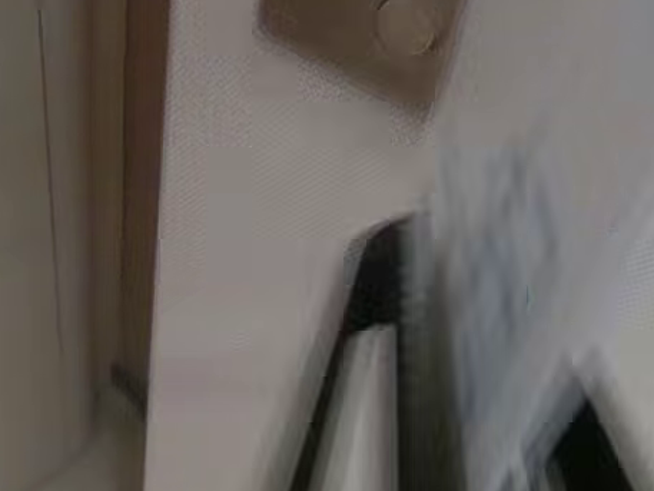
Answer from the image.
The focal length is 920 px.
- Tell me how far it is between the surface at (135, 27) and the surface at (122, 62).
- 2.8 centimetres.
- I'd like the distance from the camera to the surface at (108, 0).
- 67.2 centimetres.
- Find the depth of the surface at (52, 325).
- 86.0 centimetres.
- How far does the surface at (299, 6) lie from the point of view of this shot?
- 20.7 centimetres.
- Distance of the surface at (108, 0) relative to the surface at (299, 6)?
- 50.3 centimetres.
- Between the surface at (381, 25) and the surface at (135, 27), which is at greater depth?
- The surface at (135, 27).
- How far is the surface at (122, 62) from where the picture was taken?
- 72.6 centimetres.
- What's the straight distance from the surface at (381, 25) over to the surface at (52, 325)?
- 72.2 centimetres.
